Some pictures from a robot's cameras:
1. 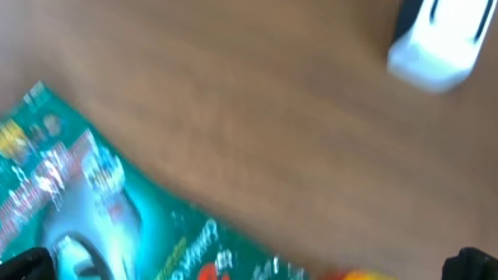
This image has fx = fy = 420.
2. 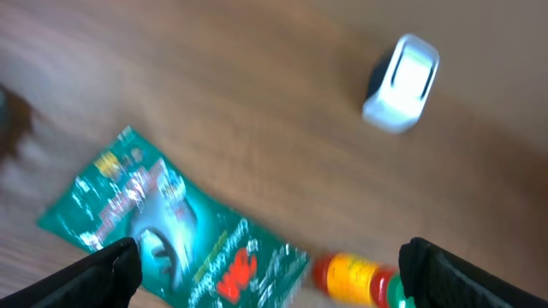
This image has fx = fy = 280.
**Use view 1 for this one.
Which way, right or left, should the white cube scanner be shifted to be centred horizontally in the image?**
Left.

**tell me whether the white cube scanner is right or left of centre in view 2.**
Right.

